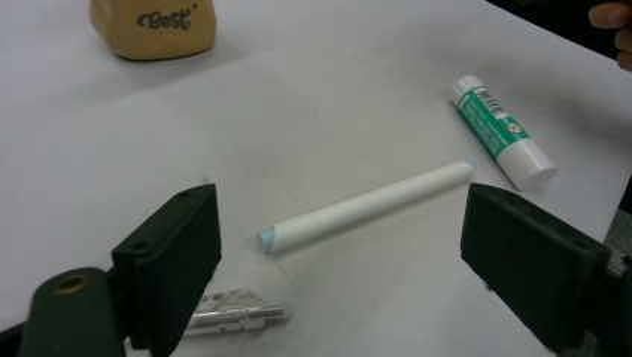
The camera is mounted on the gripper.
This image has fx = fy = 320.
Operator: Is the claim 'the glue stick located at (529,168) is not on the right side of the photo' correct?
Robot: no
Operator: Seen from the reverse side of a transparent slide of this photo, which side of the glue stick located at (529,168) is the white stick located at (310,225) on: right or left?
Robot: right
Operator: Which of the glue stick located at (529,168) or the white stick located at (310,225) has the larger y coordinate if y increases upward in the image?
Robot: the glue stick
